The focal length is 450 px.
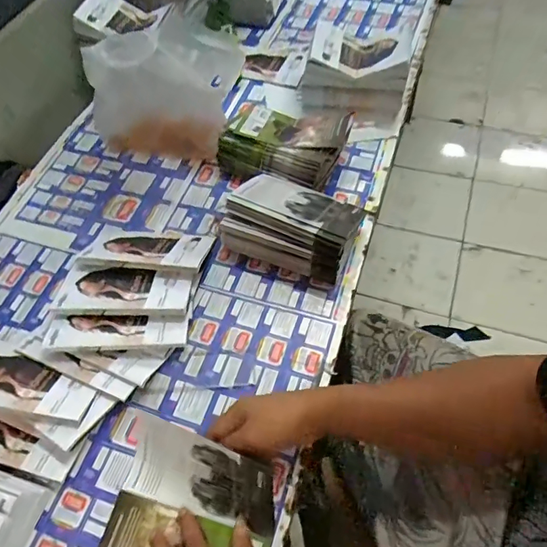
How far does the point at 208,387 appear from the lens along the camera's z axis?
56.8cm

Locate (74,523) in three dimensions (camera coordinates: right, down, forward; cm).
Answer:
(-21.9, 27.5, 49.7)

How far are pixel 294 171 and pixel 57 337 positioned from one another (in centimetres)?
41.4

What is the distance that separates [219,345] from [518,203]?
4.441 feet

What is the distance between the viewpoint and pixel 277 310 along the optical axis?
62.4 centimetres

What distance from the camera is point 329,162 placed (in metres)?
0.69

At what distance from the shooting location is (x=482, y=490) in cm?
42.9

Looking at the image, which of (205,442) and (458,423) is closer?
(458,423)

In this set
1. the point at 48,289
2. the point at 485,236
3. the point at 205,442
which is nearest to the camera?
the point at 205,442

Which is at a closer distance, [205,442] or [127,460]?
[205,442]

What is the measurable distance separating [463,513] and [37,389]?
1.614 ft

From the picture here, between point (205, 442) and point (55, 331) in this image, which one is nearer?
point (205, 442)

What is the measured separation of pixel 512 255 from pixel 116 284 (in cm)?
131.4

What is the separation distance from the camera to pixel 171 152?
77.3cm

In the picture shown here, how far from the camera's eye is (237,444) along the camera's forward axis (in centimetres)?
45.4

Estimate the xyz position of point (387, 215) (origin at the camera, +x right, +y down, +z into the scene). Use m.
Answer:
(0.405, -0.208, 1.601)

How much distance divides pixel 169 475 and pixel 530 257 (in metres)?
1.39

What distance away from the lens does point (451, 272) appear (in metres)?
1.47

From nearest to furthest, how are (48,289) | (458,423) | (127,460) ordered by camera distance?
(458,423) → (127,460) → (48,289)

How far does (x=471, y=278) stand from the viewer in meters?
1.46

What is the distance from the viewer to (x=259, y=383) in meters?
0.57

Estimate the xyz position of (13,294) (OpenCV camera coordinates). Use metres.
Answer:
(-0.387, 0.031, 0.672)

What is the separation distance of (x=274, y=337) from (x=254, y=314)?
0.05 meters
